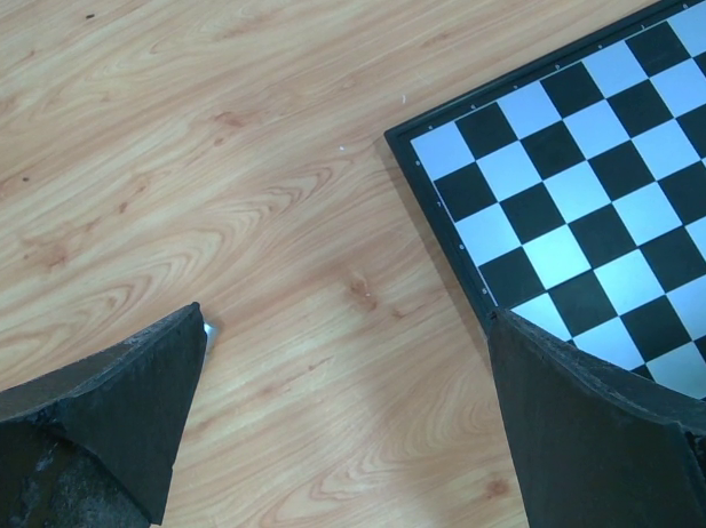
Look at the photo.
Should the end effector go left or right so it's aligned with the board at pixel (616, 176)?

Right.

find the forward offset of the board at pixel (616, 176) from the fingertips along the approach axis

18.9 cm.

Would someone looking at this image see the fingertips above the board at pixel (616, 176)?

No.

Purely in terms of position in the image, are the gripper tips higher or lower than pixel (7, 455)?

Higher.

